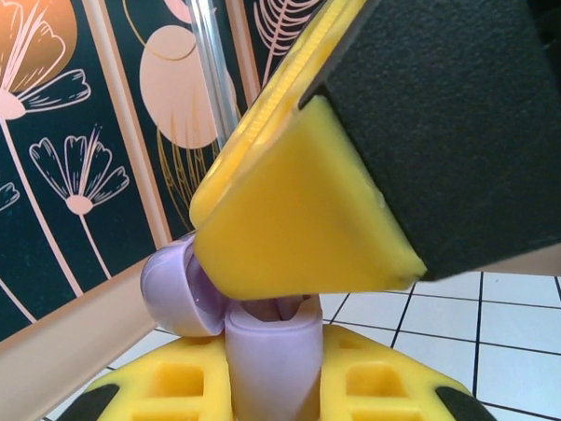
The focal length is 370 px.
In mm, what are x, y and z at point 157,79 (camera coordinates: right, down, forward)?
(-240, -254, 708)

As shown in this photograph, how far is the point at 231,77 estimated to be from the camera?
0.829 meters

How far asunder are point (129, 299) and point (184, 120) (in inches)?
14.71

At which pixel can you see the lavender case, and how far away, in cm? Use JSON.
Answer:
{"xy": [272, 357], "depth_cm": 7.1}

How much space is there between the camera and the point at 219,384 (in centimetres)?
6.8

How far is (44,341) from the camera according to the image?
0.519 metres

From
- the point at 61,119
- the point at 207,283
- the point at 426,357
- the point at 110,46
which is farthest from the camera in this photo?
the point at 110,46

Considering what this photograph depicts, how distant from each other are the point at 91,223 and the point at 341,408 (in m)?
0.613

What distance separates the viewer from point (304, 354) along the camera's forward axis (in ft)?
0.238

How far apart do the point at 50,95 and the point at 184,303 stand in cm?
59.4

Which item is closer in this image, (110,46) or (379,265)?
(379,265)

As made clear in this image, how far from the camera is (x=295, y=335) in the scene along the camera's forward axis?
7.1cm

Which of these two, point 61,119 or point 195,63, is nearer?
point 61,119

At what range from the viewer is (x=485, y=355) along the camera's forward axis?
0.451 meters

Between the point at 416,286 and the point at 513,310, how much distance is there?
5.68 inches

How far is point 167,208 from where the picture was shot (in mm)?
723

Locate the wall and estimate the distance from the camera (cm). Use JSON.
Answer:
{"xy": [60, 199], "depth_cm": 54.4}

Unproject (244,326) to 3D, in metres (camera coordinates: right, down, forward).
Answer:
(-0.007, 0.023, 0.073)

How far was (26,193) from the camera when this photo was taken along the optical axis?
1.653ft
